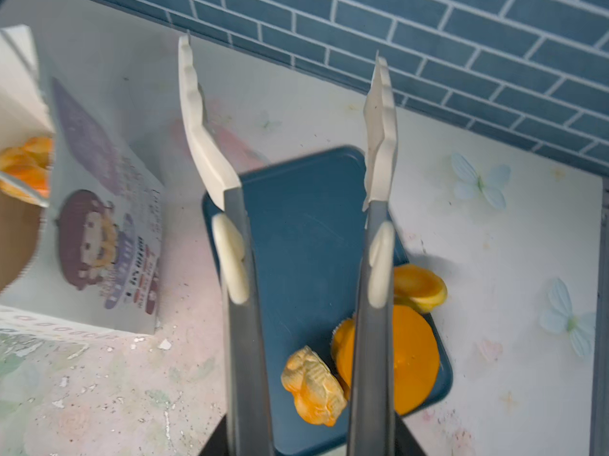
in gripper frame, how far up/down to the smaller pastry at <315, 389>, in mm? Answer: Down: 212 millimeters
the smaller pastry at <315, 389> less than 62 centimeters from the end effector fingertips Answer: Yes
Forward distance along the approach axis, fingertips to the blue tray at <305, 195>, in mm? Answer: 437 millimeters
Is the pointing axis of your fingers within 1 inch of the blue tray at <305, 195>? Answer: No
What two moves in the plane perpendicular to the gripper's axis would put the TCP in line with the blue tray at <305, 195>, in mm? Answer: Right: 6 millimeters and down: 86 millimeters
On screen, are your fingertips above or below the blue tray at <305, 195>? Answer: Below
